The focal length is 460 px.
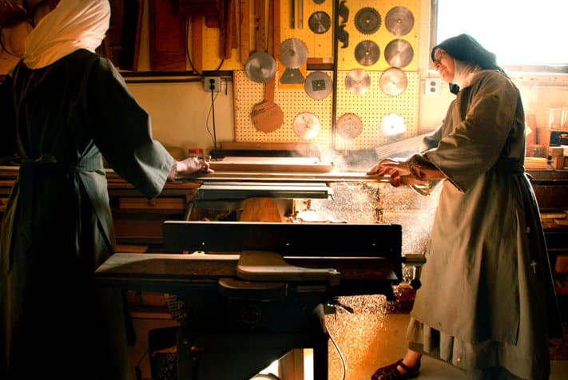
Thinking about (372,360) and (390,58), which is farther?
(390,58)

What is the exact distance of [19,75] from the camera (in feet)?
5.30

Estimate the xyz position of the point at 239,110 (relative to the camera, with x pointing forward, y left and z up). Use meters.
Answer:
(3.28, 0.31, 0.56)

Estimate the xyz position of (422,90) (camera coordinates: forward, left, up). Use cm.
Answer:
(323, -97, 70)

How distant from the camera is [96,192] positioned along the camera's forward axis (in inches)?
64.3

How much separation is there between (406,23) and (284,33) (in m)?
0.83

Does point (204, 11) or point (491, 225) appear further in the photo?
point (204, 11)

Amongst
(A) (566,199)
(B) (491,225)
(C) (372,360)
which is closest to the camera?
(B) (491,225)

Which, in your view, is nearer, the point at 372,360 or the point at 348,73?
the point at 372,360

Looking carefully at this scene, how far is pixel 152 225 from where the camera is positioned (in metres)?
2.95

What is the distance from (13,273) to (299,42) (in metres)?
2.29

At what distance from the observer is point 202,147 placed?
133 inches

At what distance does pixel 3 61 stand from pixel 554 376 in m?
4.02

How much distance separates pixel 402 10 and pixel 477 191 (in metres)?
1.76

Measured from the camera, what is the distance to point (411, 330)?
217 centimetres

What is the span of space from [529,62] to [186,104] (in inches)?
98.6

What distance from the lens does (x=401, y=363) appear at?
2.33m

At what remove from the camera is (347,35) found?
3.16 metres

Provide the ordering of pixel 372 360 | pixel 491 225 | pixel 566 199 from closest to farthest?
pixel 491 225
pixel 372 360
pixel 566 199

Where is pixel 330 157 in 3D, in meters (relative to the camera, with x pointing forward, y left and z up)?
(3.24, -0.33, 0.23)

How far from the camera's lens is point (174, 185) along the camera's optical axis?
288 cm

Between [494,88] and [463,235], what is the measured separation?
1.97 feet

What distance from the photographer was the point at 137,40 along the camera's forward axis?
126 inches
